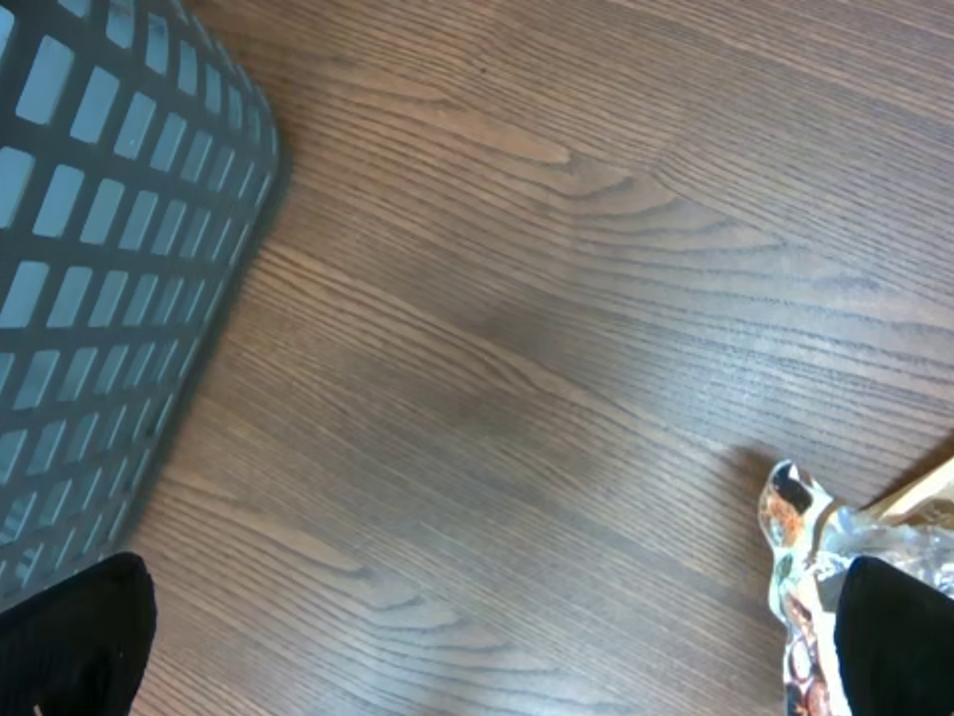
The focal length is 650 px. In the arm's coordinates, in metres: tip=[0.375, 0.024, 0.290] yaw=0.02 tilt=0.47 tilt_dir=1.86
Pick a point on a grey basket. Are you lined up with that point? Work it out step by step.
Grey basket: at (69, 163)
Where the gripper would land: (553, 417)
Gap right in the image ~ -0.171 m
Gap up in the image ~ 0.105 m
Image right, in the arm's axes = (cos(yaw), sin(yaw)) = (cos(0.02), sin(0.02)) = (1.000, 0.020)
Image up, in the arm's axes = (-sin(yaw), cos(yaw)) = (-0.020, 1.000)
Move = gap right * image right + gap up * image up = -0.171 * (1.000, 0.020) + 0.105 * (-0.020, 1.000) = (-0.173, 0.102) m
New position = tip + move = (0.375, 0.024) + (-0.173, 0.102) = (0.202, 0.126) m
Length of the move = sqrt((-0.173)**2 + 0.102**2) = 0.201 m
Lined up (within 0.02 m)? 0.201 >= 0.02, so no
